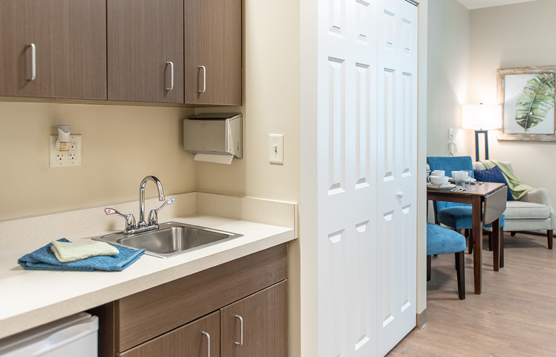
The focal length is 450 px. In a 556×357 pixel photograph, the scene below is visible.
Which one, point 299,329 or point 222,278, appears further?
point 299,329

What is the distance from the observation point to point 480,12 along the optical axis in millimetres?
5626

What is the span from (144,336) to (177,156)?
3.26 feet

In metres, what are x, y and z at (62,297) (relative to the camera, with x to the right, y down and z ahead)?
(-0.51, 0.28, 1.08)

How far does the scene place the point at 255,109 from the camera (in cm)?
189

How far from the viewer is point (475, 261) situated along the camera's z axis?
3326 mm

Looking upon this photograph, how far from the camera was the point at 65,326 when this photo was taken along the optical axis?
1094mm

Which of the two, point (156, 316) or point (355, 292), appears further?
point (355, 292)

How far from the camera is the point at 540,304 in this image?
317cm

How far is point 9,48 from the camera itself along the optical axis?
121 cm

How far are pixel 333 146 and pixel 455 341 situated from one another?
1.53 m

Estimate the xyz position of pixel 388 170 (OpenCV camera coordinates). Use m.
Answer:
(0.57, -0.04, 2.35)

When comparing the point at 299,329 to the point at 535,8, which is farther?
the point at 535,8

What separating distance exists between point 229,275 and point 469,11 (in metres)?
5.44

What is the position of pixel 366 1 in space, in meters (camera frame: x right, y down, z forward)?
(0.40, -0.80, 2.07)

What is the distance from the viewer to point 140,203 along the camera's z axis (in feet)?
5.98

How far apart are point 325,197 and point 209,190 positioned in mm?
577

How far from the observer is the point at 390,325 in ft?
7.93

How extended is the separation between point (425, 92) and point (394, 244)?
3.13 ft

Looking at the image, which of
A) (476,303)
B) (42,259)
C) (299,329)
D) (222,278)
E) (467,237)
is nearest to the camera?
(42,259)

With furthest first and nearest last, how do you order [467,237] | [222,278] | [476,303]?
1. [467,237]
2. [476,303]
3. [222,278]

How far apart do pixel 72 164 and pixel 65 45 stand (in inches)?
20.0

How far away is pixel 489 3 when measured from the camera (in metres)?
5.38
